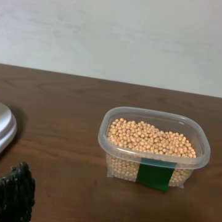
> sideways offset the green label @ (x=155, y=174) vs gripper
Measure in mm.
37 right
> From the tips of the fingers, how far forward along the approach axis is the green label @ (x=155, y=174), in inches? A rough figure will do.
6
